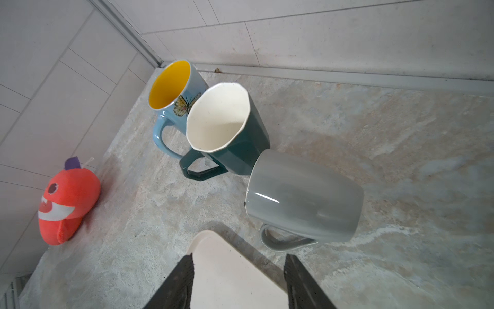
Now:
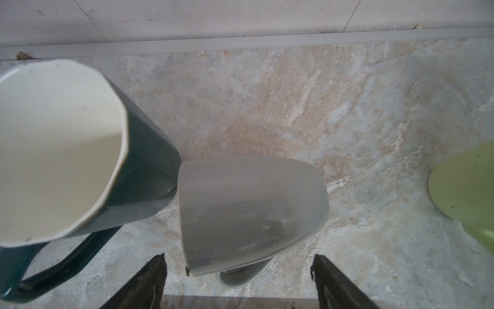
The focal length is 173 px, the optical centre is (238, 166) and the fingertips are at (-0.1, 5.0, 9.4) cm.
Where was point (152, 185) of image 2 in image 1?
[249, 155]
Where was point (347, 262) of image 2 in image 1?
[375, 302]
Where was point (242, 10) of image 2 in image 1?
[368, 53]
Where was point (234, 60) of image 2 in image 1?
[342, 92]
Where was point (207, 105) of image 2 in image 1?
[305, 121]
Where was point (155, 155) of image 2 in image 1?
[254, 138]
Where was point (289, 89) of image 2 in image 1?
[387, 127]
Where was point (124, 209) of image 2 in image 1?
[234, 158]
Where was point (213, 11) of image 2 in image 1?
[340, 53]
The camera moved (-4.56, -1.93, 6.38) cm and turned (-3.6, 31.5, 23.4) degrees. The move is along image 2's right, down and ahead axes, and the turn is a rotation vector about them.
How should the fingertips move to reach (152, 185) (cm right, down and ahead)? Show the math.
Same point in image 1: (249, 155)
Lens distortion: small, but non-square pixels can throw off triangulation
Depth ≈ 11.2 cm
Right of the camera = (x − centre x) × depth / focal length = (152 − 238) × 11.2 / 173 = -5.6 cm
Down from the camera = (y − centre y) × depth / focal length = (185 − 166) × 11.2 / 173 = 1.2 cm
From the fingertips = (right, down, depth) − fingertips = (-5.6, 1.2, 11.2) − (-0.1, 5.0, 9.4) = (-5.5, -3.8, 1.8) cm
Is that point where the fingertips would close? no
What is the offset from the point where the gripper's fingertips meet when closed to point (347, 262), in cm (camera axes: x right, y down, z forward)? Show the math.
Same point in image 1: (375, 302)
Lens distortion: small
With the camera's turn undone = (375, 302) rotated by (3.6, -31.5, -23.4) degrees = (285, 224)
Shift in x = 285 − 347 = -62 px
Pixels from centre = 285 − 238 = 47 px
Depth = (focal length × move right − pixels from centre × move ahead) / shift = (173 × (-4.56) − 47 × 6.38) / (-62) = (-788.88 − 299.86) / (-62) = -1088.74 / (-62) = 17.6 cm
Right of the camera ≈ 11.2 cm
Down from the camera ≈ 9.1 cm
From the fingertips = (right, down, depth) − fingertips = (11.2, 9.1, 17.6) − (-0.1, 5.0, 9.4) = (11.3, 4.1, 8.2) cm
Is that point where the fingertips would close? no
